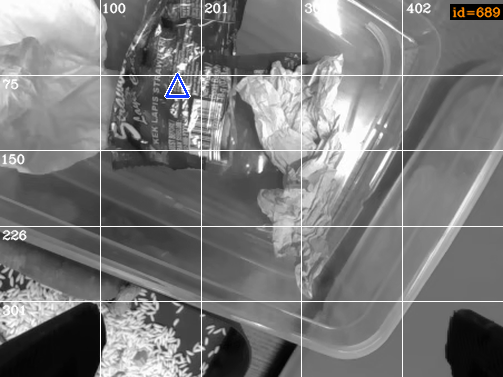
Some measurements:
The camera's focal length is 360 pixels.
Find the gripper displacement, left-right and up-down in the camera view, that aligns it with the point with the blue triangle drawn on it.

5.5 cm left and 3.9 cm up to line up with the point with the blue triangle drawn on it.

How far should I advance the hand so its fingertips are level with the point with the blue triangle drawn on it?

Estimated 13.5 cm.

